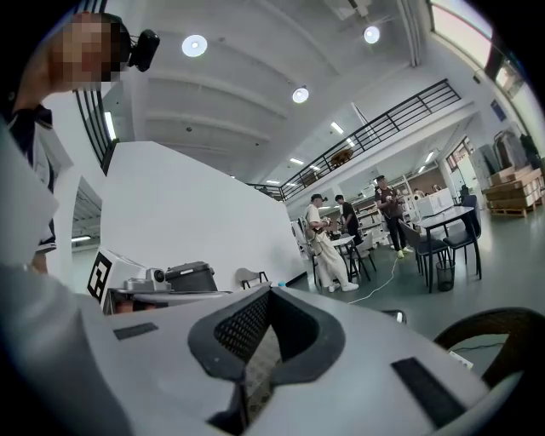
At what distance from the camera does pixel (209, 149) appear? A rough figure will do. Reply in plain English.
4.1 m or so.
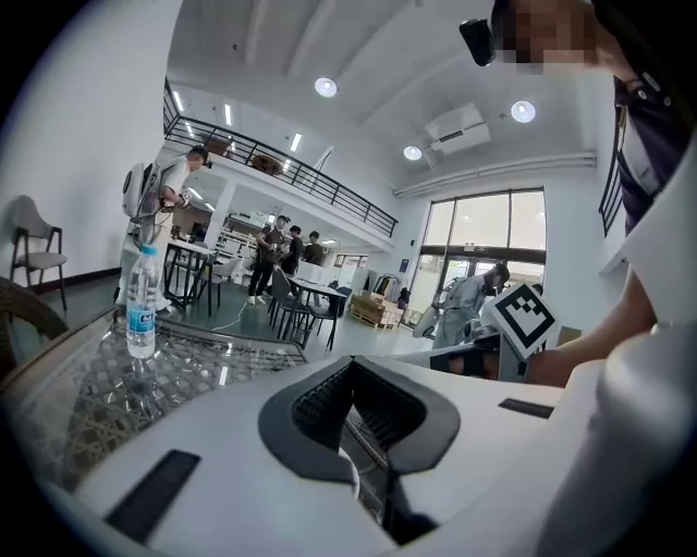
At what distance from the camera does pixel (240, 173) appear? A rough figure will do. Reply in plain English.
2.7 m or so.
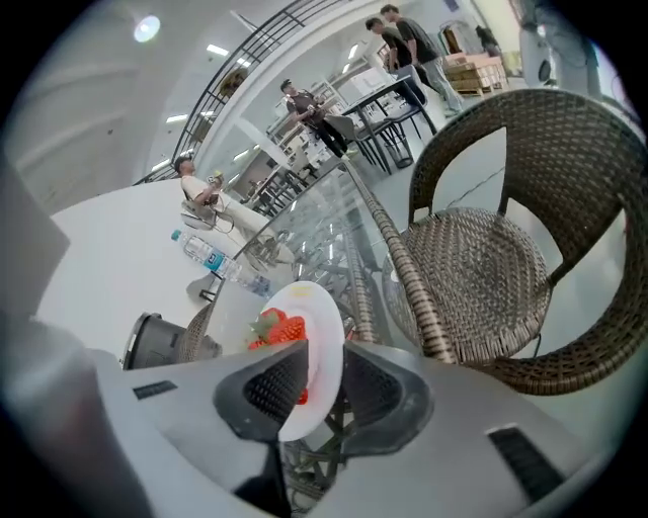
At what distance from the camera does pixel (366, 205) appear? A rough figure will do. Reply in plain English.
0.2 m or so.
